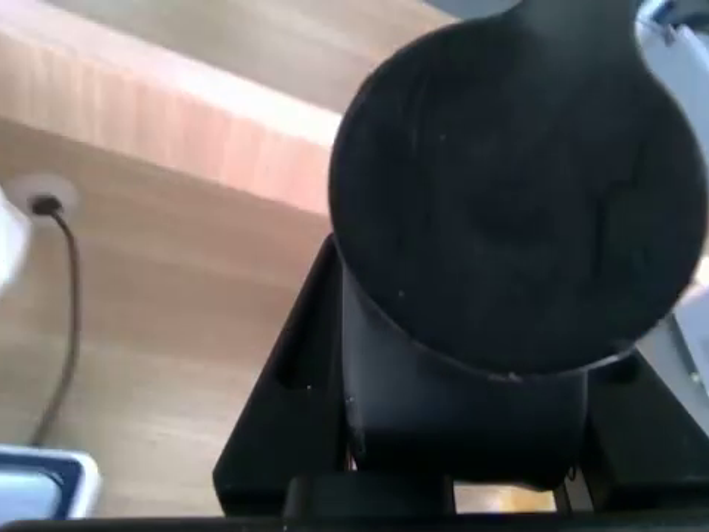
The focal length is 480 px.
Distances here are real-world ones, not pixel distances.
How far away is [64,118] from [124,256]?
15.0 cm

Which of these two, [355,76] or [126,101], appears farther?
[126,101]

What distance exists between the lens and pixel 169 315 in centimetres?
45.5

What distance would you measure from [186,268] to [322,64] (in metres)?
0.263

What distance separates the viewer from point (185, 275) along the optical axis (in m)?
0.482

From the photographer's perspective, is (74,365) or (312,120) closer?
(312,120)

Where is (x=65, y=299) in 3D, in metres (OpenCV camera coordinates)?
(-0.243, 0.028, 0.427)

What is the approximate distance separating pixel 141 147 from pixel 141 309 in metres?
0.174

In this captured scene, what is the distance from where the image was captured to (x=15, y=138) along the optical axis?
0.487 m

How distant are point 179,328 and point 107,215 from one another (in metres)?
0.136

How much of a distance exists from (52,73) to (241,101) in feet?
0.903

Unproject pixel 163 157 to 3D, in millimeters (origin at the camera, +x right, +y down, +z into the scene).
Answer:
(-198, -114, 519)

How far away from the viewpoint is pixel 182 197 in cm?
52.5

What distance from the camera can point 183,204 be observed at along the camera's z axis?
20.55 inches

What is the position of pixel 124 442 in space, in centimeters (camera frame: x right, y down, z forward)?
(-17.7, 13.7, 38.9)

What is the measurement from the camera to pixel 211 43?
0.896 ft

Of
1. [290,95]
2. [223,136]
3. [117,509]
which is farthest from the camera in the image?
[223,136]

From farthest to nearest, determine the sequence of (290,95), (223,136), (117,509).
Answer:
(223,136) > (117,509) > (290,95)

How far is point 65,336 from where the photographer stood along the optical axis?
41.3 cm

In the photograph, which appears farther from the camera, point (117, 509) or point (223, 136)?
point (223, 136)

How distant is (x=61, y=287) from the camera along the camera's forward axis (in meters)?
0.431

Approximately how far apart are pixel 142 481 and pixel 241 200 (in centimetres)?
29.6

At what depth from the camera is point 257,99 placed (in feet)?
0.904
